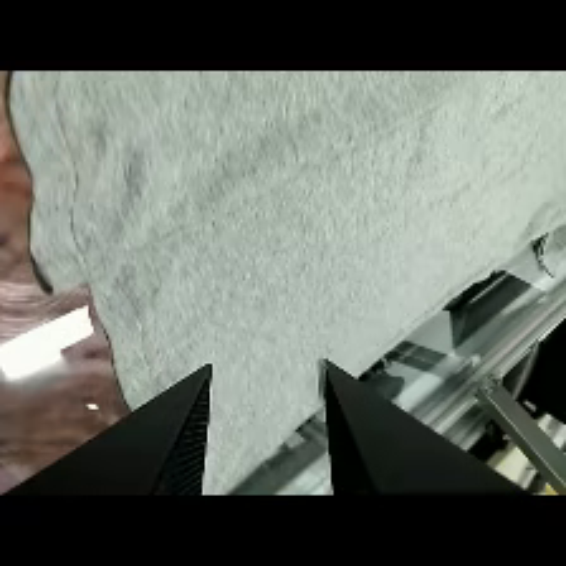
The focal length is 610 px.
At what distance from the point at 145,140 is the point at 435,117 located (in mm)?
186

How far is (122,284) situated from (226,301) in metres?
0.064

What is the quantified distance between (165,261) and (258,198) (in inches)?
2.05

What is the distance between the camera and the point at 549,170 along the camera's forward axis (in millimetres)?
487

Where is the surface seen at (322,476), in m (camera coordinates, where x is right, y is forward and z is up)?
(0.050, 0.516, -0.157)

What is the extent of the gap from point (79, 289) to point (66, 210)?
3.5cm

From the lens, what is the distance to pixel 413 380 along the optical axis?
0.562 meters

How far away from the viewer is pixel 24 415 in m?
0.253

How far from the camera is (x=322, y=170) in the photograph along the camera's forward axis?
0.293 m

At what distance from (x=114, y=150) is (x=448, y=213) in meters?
0.263

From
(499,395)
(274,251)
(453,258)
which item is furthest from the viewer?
(499,395)

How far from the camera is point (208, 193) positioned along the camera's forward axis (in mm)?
251

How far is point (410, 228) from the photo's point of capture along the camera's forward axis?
0.382 metres

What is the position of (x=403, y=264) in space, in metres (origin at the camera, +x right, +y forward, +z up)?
(0.092, 0.401, 0.019)

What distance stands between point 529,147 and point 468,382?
30.5 centimetres

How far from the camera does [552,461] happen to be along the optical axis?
0.602 metres

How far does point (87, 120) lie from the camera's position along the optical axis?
0.199 meters

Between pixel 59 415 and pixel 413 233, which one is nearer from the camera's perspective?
pixel 59 415

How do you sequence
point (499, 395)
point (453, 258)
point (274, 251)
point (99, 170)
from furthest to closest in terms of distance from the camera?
point (499, 395)
point (453, 258)
point (274, 251)
point (99, 170)

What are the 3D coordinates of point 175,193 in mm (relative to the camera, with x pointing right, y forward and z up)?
(-35, 239, 39)

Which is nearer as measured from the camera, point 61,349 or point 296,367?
point 61,349

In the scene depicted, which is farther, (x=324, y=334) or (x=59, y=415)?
(x=324, y=334)

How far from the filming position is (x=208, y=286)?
28.1 centimetres
